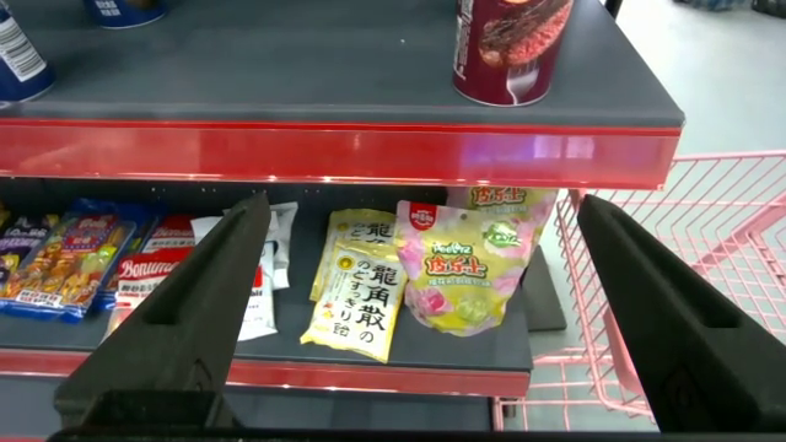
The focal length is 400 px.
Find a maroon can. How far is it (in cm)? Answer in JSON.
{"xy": [509, 32], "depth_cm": 22.3}
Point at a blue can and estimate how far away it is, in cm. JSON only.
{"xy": [26, 69], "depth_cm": 27.2}
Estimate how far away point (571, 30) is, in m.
0.329
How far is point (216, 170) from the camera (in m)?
0.267
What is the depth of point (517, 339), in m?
0.595
